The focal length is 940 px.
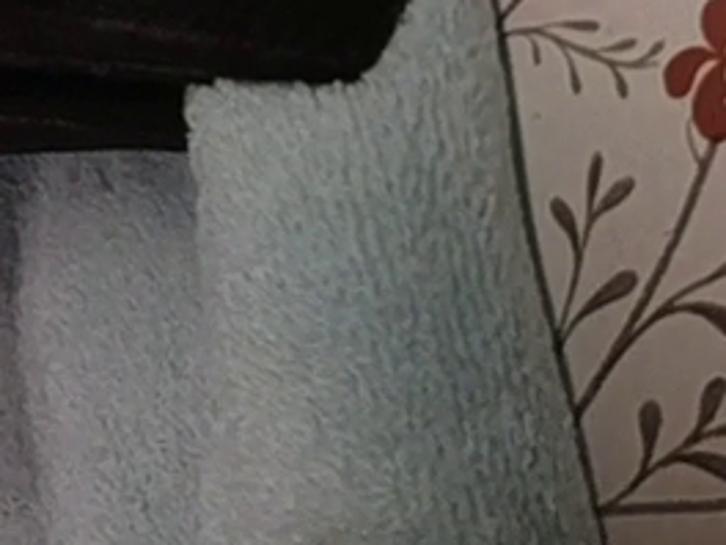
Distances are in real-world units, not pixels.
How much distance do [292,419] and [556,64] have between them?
0.061m

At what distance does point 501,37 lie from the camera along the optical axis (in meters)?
0.132

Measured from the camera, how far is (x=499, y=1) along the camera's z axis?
13.3 centimetres

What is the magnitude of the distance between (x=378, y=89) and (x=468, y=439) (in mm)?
41

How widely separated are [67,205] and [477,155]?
0.115 meters

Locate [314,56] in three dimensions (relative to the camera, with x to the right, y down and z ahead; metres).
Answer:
(-0.006, -0.024, 0.105)

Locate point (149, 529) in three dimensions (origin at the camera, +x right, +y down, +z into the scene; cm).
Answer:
(-4.1, 5.0, 17.4)

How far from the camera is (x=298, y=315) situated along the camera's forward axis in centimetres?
10.6

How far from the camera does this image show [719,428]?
4.16 inches

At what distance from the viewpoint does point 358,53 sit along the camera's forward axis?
10.6 cm

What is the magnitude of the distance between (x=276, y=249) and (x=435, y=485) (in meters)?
0.032

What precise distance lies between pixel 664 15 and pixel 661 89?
0.40 inches

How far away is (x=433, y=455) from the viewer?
0.327 feet

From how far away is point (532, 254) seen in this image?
12.6 cm

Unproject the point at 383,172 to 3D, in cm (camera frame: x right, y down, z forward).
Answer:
(0.2, -1.2, 10.7)

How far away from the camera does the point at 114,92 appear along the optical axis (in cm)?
11.9

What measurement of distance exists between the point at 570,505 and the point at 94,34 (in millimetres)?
76

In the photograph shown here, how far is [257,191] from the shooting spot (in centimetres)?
10.9
